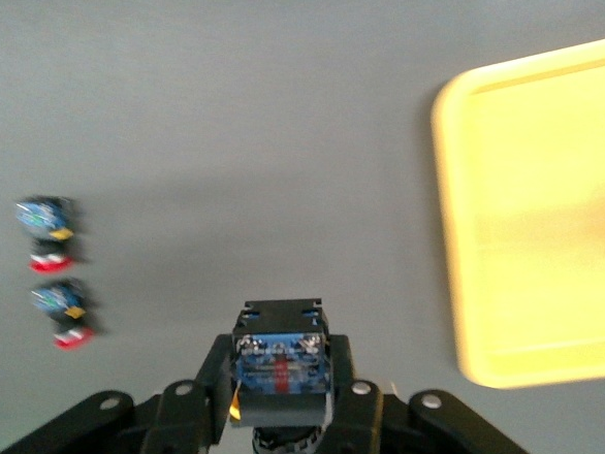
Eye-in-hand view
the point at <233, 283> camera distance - 44.5 centimetres
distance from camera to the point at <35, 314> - 48.7 centimetres
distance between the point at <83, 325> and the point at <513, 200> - 49.5 centimetres
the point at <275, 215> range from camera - 41.1 centimetres
